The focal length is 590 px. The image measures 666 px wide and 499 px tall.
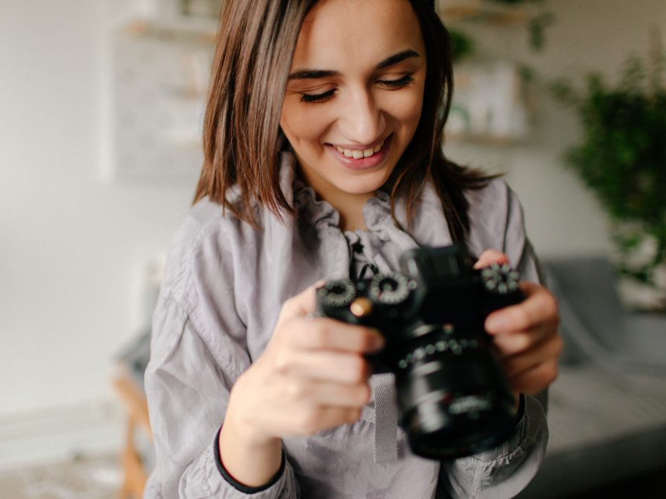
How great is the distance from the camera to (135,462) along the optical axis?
1.51m

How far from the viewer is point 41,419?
1.84m

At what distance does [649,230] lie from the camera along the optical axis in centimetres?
229

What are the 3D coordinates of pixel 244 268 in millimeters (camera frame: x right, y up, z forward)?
(-89, -19, 589)

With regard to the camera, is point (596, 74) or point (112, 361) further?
point (596, 74)

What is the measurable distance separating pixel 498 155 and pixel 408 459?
2181 millimetres

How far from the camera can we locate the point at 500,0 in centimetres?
234

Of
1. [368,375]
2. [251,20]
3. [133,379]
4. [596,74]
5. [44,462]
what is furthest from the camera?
[596,74]

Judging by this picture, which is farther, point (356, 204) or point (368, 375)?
point (356, 204)

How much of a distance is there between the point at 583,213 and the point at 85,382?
2.28 m

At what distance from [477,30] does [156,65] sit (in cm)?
134

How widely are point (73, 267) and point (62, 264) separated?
0.12 ft

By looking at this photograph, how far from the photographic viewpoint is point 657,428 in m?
1.60

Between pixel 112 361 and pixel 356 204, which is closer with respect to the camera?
pixel 356 204

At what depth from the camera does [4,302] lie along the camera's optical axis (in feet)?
5.70

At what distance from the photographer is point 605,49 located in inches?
101

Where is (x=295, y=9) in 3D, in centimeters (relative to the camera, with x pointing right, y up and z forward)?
(-3, 20, 50)

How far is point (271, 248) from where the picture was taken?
59cm

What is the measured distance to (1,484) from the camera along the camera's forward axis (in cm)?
169

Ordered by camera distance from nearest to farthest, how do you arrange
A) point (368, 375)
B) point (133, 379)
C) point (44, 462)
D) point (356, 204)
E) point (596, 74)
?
point (368, 375), point (356, 204), point (133, 379), point (44, 462), point (596, 74)

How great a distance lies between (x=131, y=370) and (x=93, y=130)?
0.79 metres

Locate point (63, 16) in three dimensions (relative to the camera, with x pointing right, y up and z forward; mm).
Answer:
(-820, 709, 1774)

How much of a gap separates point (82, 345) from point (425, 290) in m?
1.76
